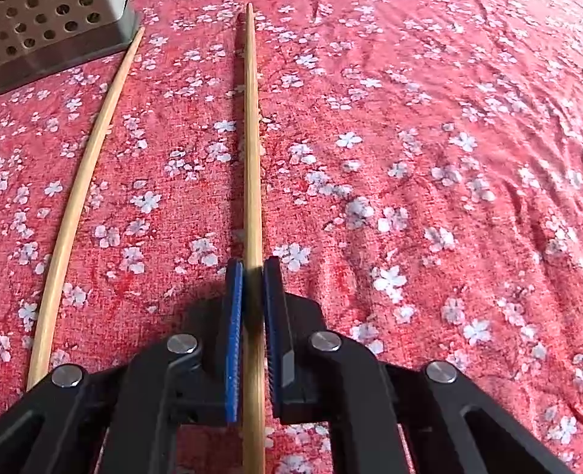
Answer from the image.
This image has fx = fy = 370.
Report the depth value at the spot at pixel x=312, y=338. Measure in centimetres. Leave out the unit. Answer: 8.5
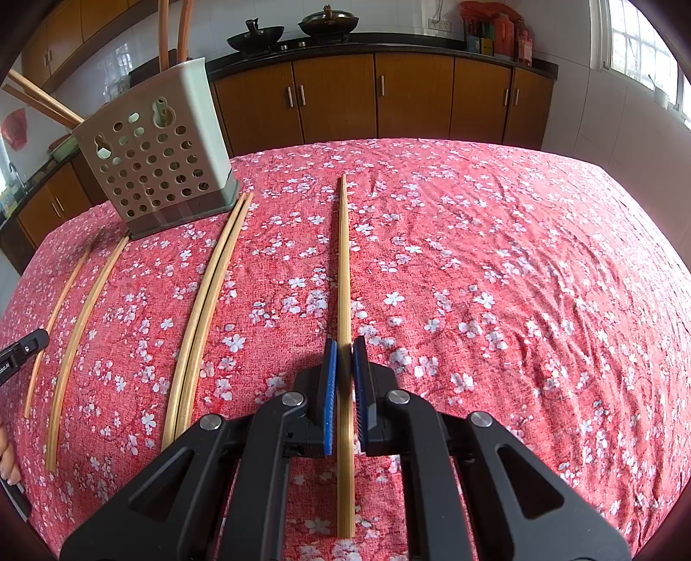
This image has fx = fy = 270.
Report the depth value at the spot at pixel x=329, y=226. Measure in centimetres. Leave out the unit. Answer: 19.8
